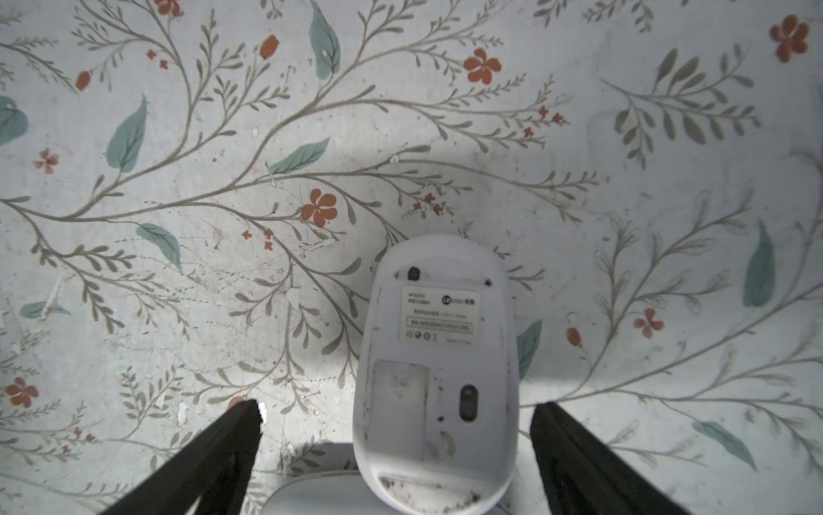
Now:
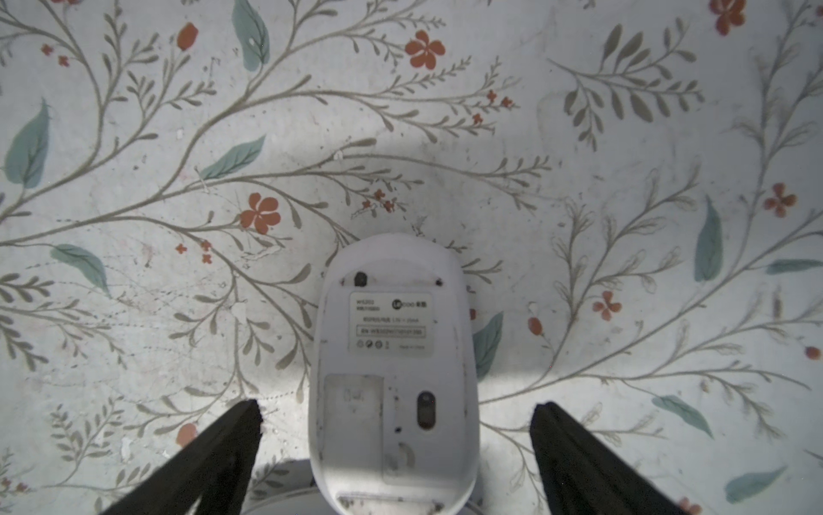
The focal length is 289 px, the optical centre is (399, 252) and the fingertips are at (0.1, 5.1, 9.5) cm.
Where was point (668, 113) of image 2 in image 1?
[722, 137]
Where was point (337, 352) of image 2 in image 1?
[387, 339]
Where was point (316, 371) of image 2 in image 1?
[366, 356]
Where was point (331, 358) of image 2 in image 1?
[381, 345]
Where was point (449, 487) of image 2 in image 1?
[486, 479]
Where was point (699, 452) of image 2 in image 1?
[741, 484]
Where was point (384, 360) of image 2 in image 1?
[430, 352]
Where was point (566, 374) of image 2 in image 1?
[602, 388]
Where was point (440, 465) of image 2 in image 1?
[479, 457]
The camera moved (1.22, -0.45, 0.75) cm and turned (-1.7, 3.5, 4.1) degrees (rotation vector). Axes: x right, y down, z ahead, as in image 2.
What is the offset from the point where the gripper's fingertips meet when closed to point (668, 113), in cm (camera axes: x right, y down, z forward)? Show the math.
Same point in image 1: (722, 137)
Lens distortion: small
Corrected for the turn = (722, 137) rotated by (1.7, -3.5, -4.1) degrees = (680, 113)
Shift in x = 680 − 668 = 12 px
Pixels from centre = 680 − 399 = 281 px
Depth = (focal length × move right − pixels from centre × move ahead) / shift = (289 × 1.22 − 281 × 0.75) / 12 = (352.58 − 210.75) / 12 = 141.83 / 12 = 11.8 cm
Right of the camera ≈ 11.1 cm
Down from the camera ≈ -5.3 cm
Offset = (right, down, depth) − fingertips = (11.1, -5.3, 11.8) − (0.1, 5.1, 9.5) = (11.0, -10.4, 2.3) cm
Would the fingertips close on that exact spot? no
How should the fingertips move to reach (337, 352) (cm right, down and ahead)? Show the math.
Same point in image 1: (387, 339)
Lens distortion: small
Corrected for the turn = (387, 339) rotated by (1.7, -3.5, -4.1) degrees = (375, 331)
Shift in x = 375 − 337 = 38 px
Pixels from centre = 375 − 399 = -24 px
Depth = (focal length × move right − pixels from centre × move ahead) / shift = (289 × 1.22 − (-24) × 0.75) / 38 = (352.58 − (-18)) / 38 = 370.58 / 38 = 9.8 cm
Right of the camera ≈ -2.1 cm
Down from the camera ≈ 3.1 cm
Offset = (right, down, depth) − fingertips = (-2.1, 3.1, 9.8) − (0.1, 5.1, 9.5) = (-2.2, -2.0, 0.3) cm
Would the fingertips close on that exact spot? maybe
